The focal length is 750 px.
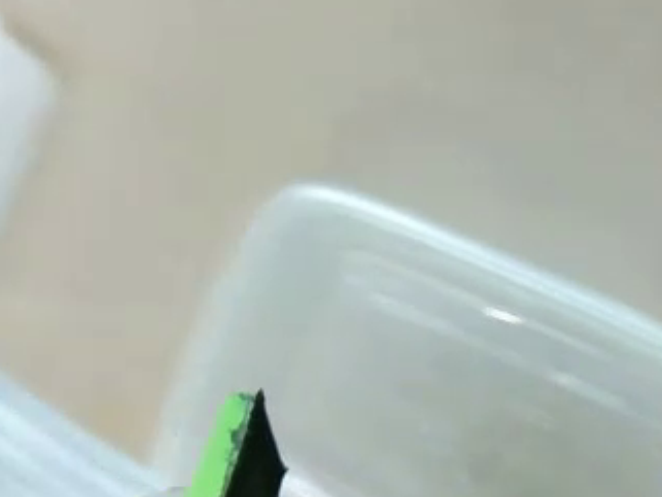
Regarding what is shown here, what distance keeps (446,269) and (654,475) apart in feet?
0.57

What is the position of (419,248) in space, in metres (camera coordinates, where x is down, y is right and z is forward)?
(0.000, 0.051, 0.432)

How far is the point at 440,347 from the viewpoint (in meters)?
0.43

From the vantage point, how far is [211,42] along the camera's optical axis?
46.7 cm

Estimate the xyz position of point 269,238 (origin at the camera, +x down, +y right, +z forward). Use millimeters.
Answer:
(-6, -38, 454)

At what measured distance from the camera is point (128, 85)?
0.48m

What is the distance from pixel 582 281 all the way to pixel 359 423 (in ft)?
0.51

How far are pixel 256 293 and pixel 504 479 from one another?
183mm

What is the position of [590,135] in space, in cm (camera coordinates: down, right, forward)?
(-6.6, 14.9, 41.2)

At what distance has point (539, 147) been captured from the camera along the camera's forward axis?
0.42 metres

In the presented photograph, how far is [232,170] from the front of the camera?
0.46m

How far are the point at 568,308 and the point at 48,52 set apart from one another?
38.7cm

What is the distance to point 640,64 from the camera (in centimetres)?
40.6

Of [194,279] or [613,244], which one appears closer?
[613,244]

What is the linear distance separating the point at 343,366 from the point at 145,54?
23.8 cm

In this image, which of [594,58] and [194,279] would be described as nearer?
[594,58]

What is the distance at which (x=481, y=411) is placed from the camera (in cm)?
42.0

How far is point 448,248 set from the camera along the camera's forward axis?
0.43 metres

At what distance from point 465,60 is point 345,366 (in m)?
0.19

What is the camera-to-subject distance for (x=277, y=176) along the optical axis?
0.45m
